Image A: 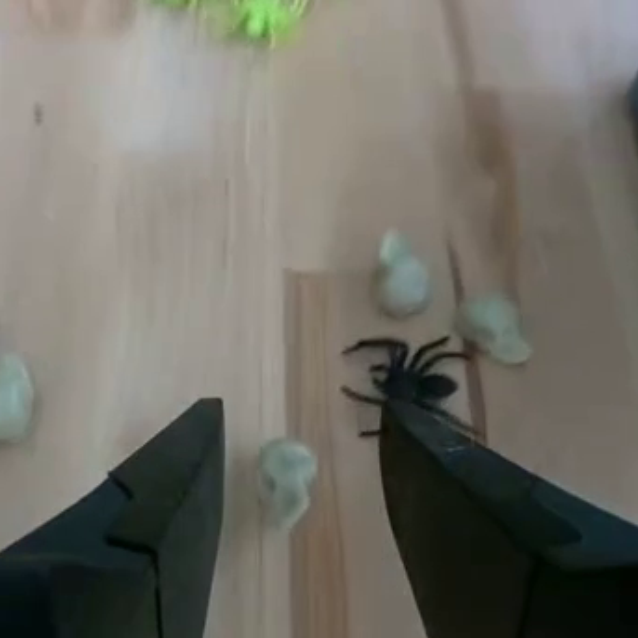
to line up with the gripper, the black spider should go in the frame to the left.
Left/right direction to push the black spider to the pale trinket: left.
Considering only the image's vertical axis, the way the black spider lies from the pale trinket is up.
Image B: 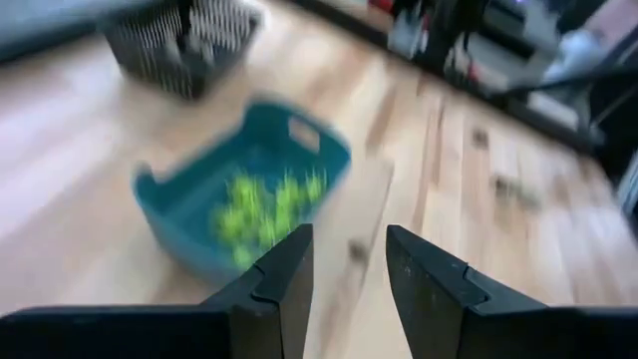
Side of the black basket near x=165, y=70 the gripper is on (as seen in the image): right
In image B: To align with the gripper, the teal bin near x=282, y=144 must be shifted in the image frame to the right.
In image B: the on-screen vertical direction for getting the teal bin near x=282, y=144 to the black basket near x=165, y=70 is up
